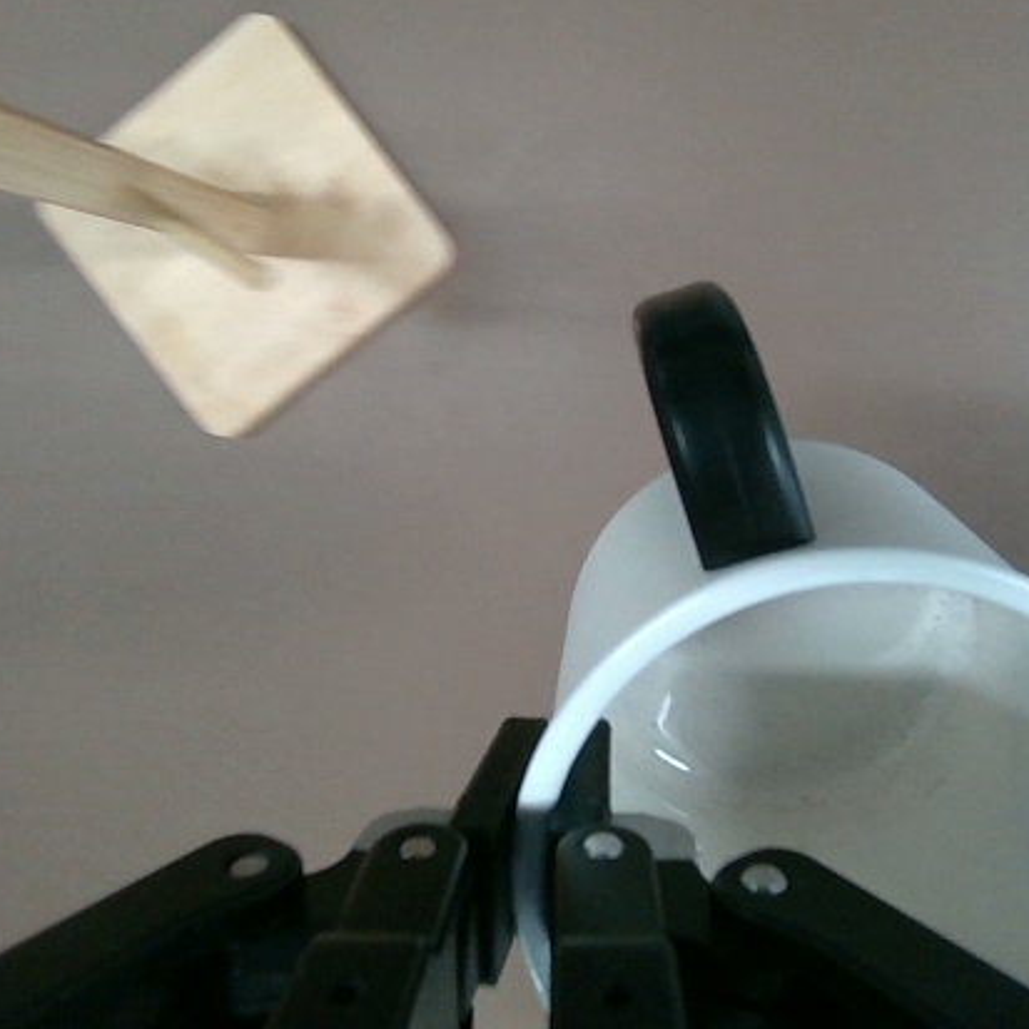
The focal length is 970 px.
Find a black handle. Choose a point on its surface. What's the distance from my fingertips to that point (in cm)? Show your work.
Where the fingertips would meet: pixel (545, 806), depth ≈ 16.4 cm
Black handle: pixel (728, 449), depth ≈ 12.3 cm
Ahead = object depth - fingertip depth = 12.3 - 16.4 = -4.1 cm
Right of the fingertips ≈ 2.6 cm
Down from the fingertips ≈ -6.1 cm
Distance = √(ahead² + right² + down²) = √((-4.1)² + 2.6² + (-6.1)²) = 7.8 cm
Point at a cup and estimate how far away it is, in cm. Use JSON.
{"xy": [828, 678], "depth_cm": 20.3}
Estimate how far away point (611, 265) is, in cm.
49.4
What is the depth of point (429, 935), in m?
0.09
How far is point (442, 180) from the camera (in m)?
0.49
